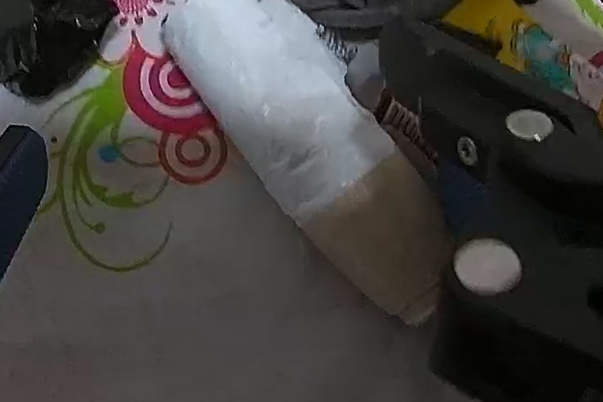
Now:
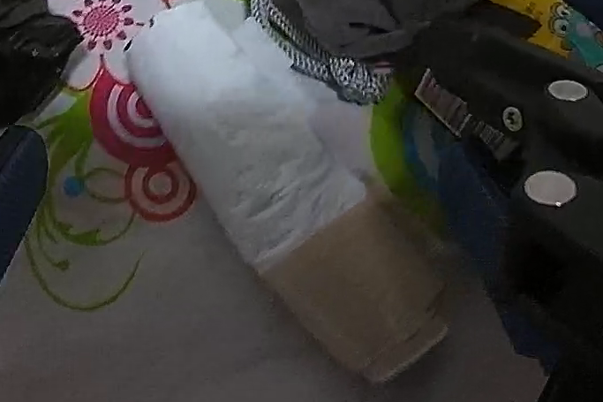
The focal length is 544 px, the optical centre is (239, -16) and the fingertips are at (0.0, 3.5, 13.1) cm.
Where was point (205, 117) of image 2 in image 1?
[239, 82]
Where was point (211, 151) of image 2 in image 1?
[246, 113]
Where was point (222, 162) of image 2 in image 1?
[258, 122]
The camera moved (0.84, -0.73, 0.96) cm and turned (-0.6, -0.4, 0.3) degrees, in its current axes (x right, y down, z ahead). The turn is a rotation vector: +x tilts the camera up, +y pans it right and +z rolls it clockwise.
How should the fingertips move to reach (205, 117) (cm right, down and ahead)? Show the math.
Match in image 1: (239, 82)
Lens distortion: small
Without the rotation = (239, 82) rotated by (0.6, 0.4, -0.3) degrees = (243, 76)
Shift in y = 76 − 117 = -41 px
Pixels from centre = 76 − (-16) = 92 px
Depth = (focal length × move down − pixels from centre × move ahead) / shift = (544 × (-0.73) − 92 × 0.96) / (-41) = (-397.12 − 88.32) / (-41) = -485.44 / (-41) = 11.8 cm
Right of the camera = (x − centre x) × depth / focal length = (205 − 239) × 11.8 / 544 = -0.7 cm
Down from the camera = (y − centre y) × depth / focal length = (117 − (-16)) × 11.8 / 544 = 2.9 cm
Offset = (right, down, depth) − fingertips = (-0.7, 2.9, 11.8) − (0.0, 3.5, 13.1) = (-0.7, -0.6, -1.3) cm
Between the fingers? yes
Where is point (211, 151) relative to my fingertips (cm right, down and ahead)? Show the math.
Match in image 1: (246, 113)
Lens distortion: small
Without the rotation = (246, 113) rotated by (0.6, 0.4, -0.3) degrees = (250, 107)
Shift in y = 107 − 151 = -44 px
Pixels from centre = 107 − (-16) = 123 px
Depth = (focal length × move down − pixels from centre × move ahead) / shift = (544 × (-0.73) − 123 × 0.96) / (-44) = (-397.12 − 118.08) / (-44) = -515.2 / (-44) = 11.7 cm
Right of the camera = (x − centre x) × depth / focal length = (211 − 239) × 11.7 / 544 = -0.6 cm
Down from the camera = (y − centre y) × depth / focal length = (151 − (-16)) × 11.7 / 544 = 3.6 cm
Offset = (right, down, depth) − fingertips = (-0.6, 3.6, 11.7) − (0.0, 3.5, 13.1) = (-0.6, 0.1, -1.4) cm
Between the fingers? yes
